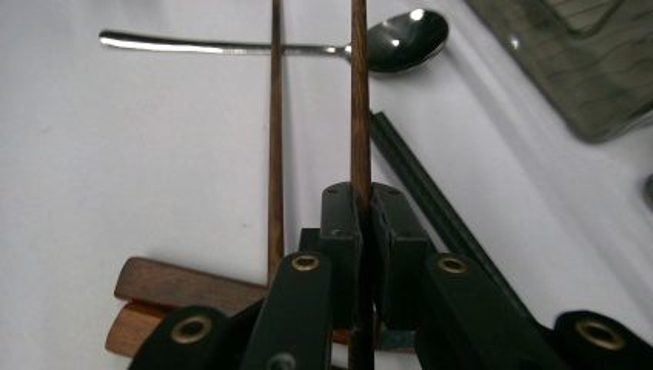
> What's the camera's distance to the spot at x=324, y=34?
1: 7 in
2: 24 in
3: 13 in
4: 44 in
1
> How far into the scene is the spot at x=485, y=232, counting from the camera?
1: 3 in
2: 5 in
2
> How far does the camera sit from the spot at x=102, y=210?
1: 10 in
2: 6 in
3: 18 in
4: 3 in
2
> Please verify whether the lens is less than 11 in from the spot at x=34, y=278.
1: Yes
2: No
1
